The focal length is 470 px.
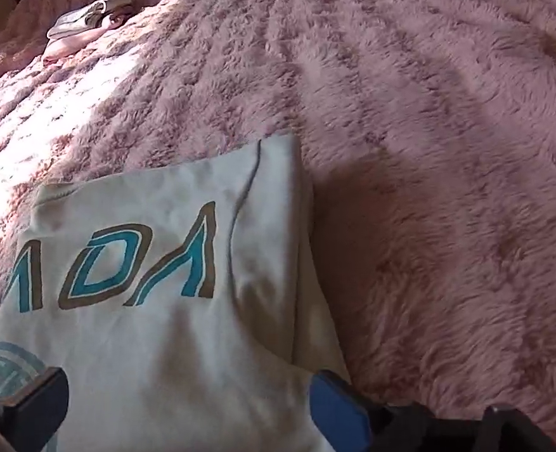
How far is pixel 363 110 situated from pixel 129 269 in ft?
0.779

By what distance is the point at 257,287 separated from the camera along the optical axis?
0.809 ft

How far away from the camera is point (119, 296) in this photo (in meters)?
0.299

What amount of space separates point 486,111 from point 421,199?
0.361 ft

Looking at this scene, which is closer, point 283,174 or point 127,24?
point 283,174

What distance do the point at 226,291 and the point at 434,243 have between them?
0.127 m

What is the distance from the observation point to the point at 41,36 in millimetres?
1417

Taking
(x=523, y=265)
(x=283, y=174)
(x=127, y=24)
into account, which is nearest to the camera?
(x=523, y=265)

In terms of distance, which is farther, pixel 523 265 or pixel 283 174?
pixel 283 174

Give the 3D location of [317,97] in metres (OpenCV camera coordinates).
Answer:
(0.041, -0.126, 0.454)

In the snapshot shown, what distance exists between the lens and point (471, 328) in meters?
0.225

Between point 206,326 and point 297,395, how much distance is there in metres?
0.063

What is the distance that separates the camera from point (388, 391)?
0.215m

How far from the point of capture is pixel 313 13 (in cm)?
67.4

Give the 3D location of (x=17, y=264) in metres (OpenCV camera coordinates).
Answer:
(-0.215, 0.030, 0.351)

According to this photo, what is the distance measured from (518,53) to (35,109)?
2.758 ft

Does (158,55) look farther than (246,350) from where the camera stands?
Yes

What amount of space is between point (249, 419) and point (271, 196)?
142mm

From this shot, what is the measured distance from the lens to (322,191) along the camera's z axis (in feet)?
1.124

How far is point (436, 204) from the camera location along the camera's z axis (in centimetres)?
29.7

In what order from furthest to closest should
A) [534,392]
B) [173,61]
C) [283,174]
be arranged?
[173,61] → [283,174] → [534,392]

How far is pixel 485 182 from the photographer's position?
0.970ft

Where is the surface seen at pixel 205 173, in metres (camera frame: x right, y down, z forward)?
(-0.058, -0.043, 0.378)
